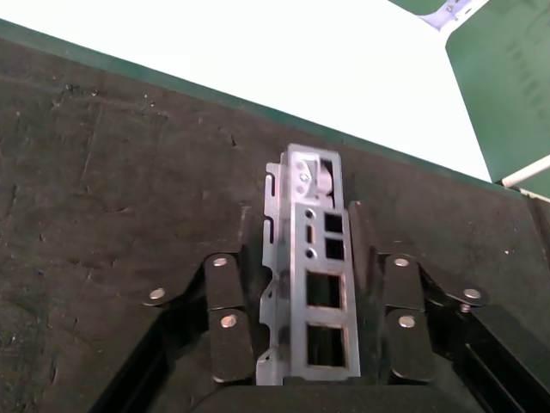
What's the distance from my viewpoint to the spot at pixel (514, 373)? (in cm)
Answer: 8.3
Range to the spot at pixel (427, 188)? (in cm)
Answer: 24.3
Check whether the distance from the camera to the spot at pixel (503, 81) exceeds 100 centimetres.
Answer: Yes.
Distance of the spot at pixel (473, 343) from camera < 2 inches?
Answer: No.
